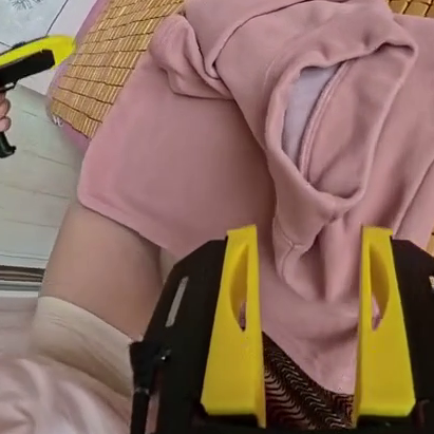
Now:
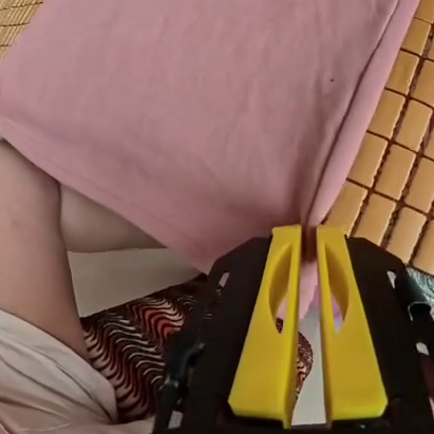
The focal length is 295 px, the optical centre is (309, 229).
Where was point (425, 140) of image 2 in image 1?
out of view
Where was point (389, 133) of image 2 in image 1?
out of view
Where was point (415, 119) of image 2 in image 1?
out of view
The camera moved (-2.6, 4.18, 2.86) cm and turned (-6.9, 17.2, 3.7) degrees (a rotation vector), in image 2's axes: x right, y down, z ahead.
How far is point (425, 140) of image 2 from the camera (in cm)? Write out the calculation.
In image 1: out of view, so can't triangulate
Depth: about 21.3 cm
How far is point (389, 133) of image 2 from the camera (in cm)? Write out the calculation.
In image 1: out of view, so can't triangulate
Depth: about 21.4 cm
